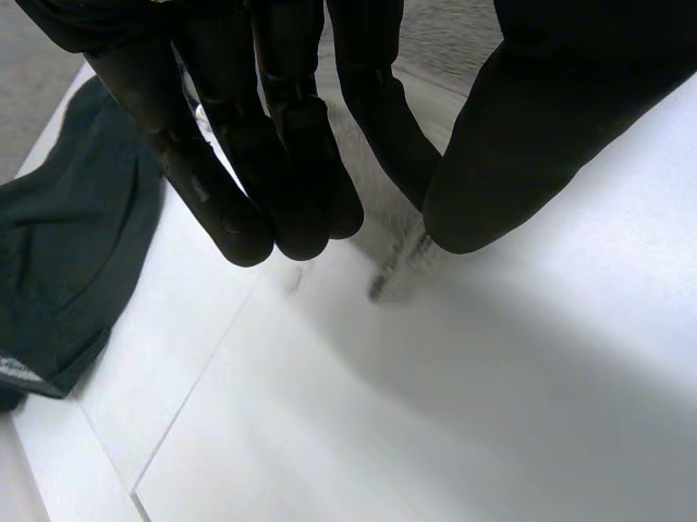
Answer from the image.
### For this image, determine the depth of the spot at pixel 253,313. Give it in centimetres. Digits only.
27.7

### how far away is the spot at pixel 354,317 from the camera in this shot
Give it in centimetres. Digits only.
23.8

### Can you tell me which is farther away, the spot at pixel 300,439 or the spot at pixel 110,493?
spot at pixel 110,493

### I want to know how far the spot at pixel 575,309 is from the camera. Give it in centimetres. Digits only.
17.8

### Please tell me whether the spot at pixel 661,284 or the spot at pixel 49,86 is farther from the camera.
spot at pixel 49,86

